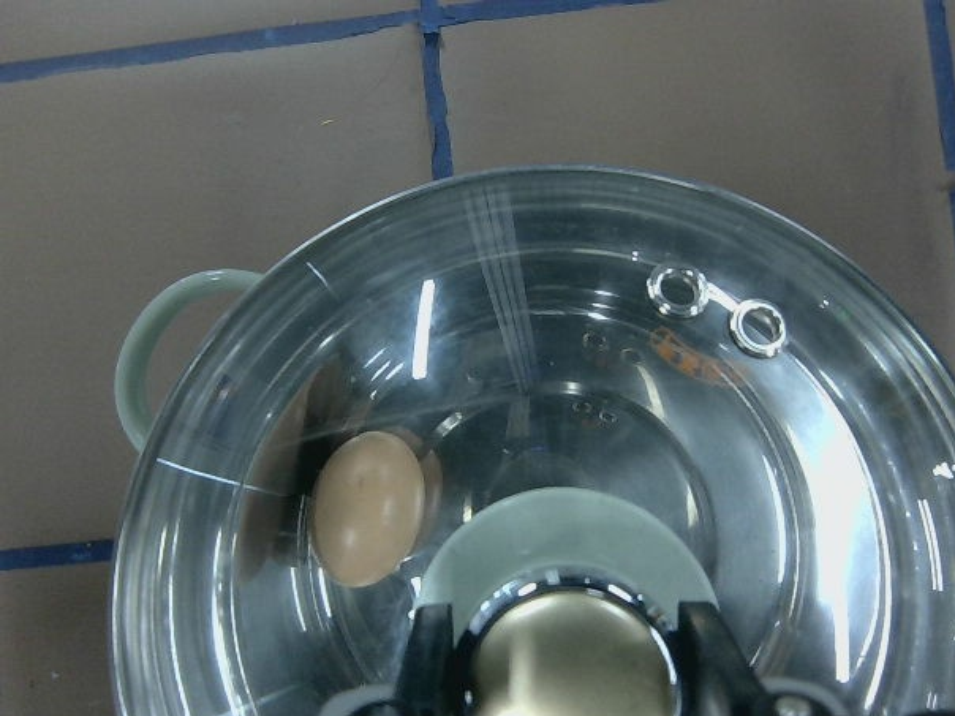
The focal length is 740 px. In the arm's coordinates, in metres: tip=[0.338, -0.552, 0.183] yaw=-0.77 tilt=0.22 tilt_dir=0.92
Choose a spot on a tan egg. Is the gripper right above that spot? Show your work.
Tan egg: at (370, 486)
Where the gripper would land: (563, 644)
Gap right in the image ≈ -0.064 m
Gap up in the image ≈ 0.031 m
Image right, in the arm's axes = (cos(yaw), sin(yaw)) = (cos(-0.77), sin(-0.77)) = (0.718, -0.696)
Image up, in the arm's axes = (-sin(yaw), cos(yaw)) = (0.696, 0.718)
Move = gap right · image right + gap up · image up = -0.064 · (0.718, -0.696) + 0.031 · (0.696, 0.718) = (-0.024, 0.067) m
Goal = tip + move = (0.338, -0.552) + (-0.024, 0.067) = (0.314, -0.485) m
Distance to move = √((-0.024)² + 0.067²) = 0.071 m
Lined up (within 0.02 m)? 0.071 ≥ 0.02, so no
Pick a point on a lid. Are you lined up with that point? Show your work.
Lid: at (637, 339)
Where the gripper would land: (563, 644)
Gap right in the image ≈ 0.028 m
Gap up in the image ≈ 0.077 m
Image right, in the arm's axes = (cos(yaw), sin(yaw)) = (cos(-0.77), sin(-0.77)) = (0.718, -0.696)
Image up, in the arm's axes = (-sin(yaw), cos(yaw)) = (0.696, 0.718)
Move = gap right · image right + gap up · image up = 0.028 · (0.718, -0.696) + 0.077 · (0.696, 0.718) = (0.074, 0.036) m
Goal = tip + move = (0.338, -0.552) + (0.074, 0.036) = (0.412, -0.516) m
Distance to move = √(0.074² + 0.036²) = 0.082 m
Lined up (within 0.02 m)? 0.082 ≥ 0.02, so no
